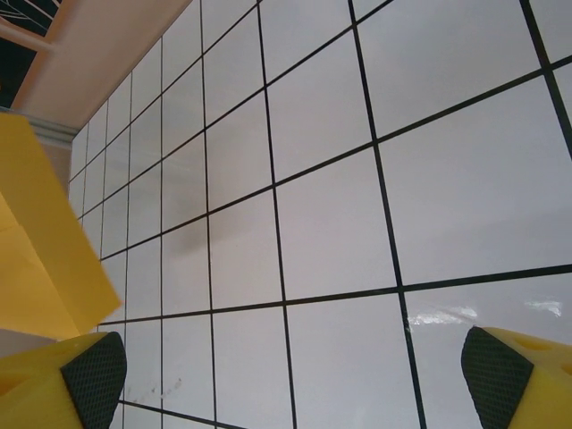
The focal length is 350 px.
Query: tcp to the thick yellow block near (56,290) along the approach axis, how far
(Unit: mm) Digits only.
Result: 122
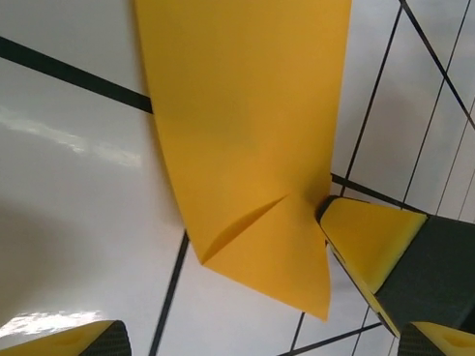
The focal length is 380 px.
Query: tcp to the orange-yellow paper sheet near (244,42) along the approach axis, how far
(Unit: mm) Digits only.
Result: 67
